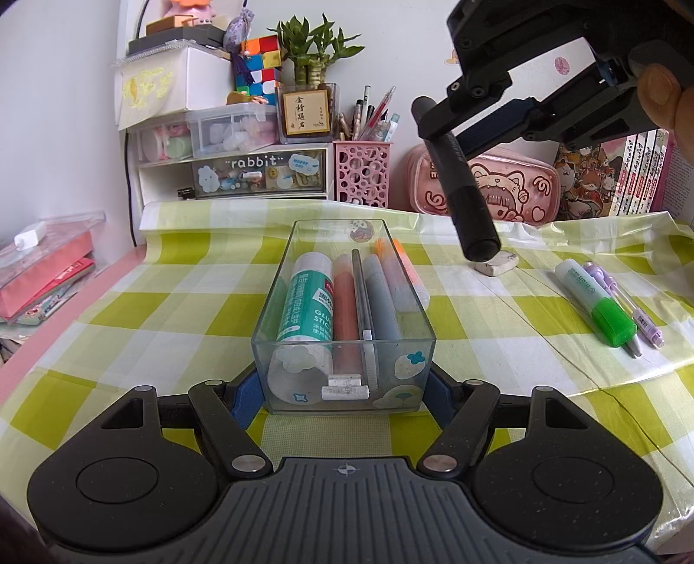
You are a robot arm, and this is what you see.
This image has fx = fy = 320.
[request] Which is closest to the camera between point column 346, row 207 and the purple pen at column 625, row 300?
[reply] purple pen at column 625, row 300
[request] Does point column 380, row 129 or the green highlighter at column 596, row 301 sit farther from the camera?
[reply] point column 380, row 129
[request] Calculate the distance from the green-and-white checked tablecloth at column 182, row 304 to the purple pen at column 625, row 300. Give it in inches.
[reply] 14.8
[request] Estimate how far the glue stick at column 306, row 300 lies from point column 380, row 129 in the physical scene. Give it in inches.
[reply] 11.5
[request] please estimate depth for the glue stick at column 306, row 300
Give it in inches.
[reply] 6.6
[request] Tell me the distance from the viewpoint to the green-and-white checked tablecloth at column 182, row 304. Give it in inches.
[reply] 8.8
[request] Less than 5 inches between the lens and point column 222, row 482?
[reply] Yes
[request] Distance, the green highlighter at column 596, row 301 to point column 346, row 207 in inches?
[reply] 9.8
